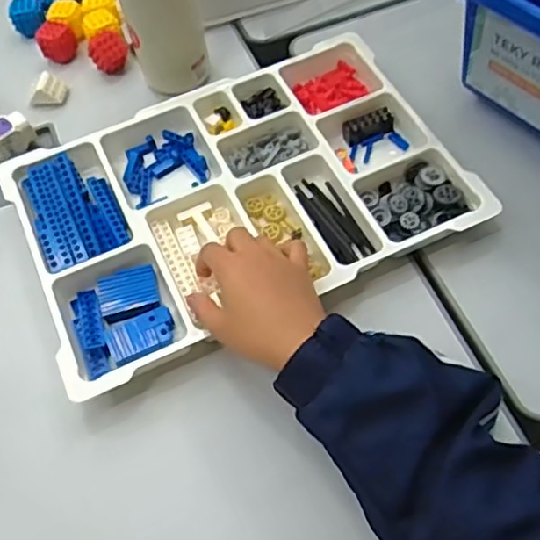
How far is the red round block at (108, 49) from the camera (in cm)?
68.8
